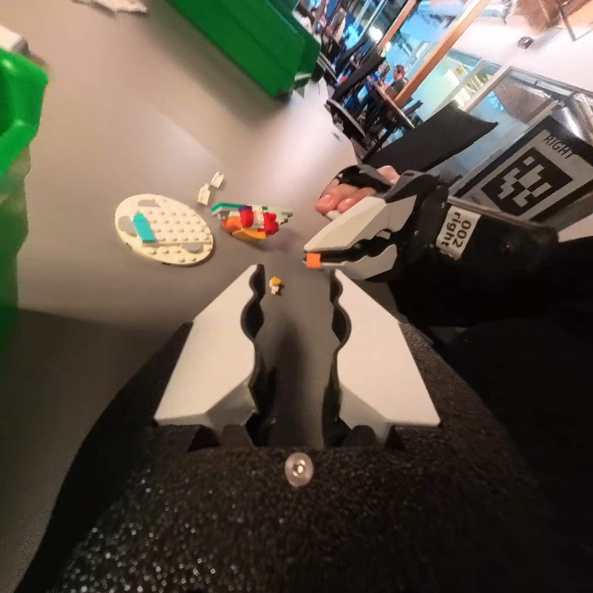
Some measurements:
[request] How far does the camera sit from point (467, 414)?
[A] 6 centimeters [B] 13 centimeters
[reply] A
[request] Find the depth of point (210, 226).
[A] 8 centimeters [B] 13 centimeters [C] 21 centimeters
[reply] C
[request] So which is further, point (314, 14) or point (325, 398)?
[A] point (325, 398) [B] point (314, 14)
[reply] B
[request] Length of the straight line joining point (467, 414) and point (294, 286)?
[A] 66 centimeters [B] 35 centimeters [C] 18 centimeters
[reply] C
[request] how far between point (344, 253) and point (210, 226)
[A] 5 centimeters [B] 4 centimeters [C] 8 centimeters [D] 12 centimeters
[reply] D
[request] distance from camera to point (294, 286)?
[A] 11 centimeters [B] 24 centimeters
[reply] B
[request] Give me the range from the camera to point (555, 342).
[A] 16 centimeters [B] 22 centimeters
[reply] B
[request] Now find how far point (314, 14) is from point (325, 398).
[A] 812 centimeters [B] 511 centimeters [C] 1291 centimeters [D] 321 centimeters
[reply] B
